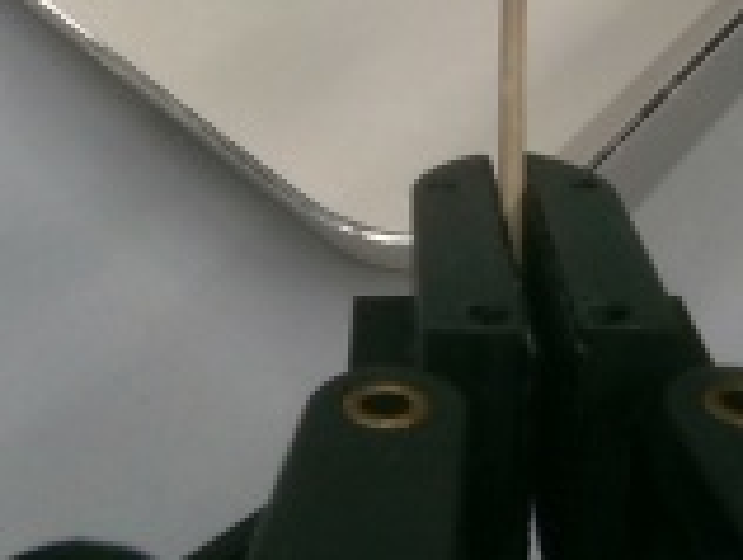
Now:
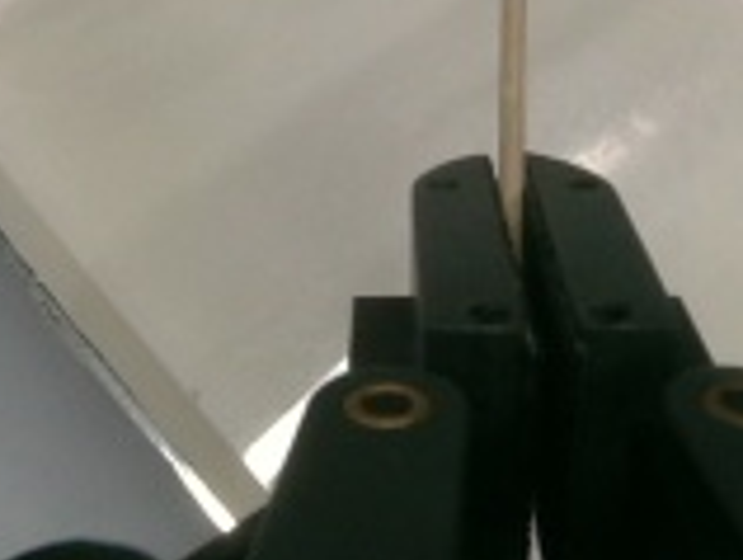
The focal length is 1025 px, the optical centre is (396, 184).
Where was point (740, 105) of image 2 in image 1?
out of view
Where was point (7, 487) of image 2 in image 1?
[68, 201]
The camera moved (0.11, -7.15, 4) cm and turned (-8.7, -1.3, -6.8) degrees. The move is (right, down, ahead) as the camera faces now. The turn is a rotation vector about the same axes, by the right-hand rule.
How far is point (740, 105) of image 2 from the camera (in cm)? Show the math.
Same point in image 1: out of view, so can't triangulate
Depth by eye ~ 17.9 cm
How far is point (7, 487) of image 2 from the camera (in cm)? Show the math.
Same point in image 1: (68, 201)
Lens distortion: small
Corrected for the turn = (68, 201) rotated by (8.7, 1.3, 6.8) degrees = (99, 7)
Parallax in y = 7 - 487 = -480 px
Pixels from centre = 7 - 184 = -177 px
Depth = (focal length * move down - pixels from centre * move ahead) / parallax = (1025 * (-7.15) - (-177) * 4) / (-480) = (-7328.75 - (-708)) / (-480) = -6620.75 / (-480) = 13.8 cm
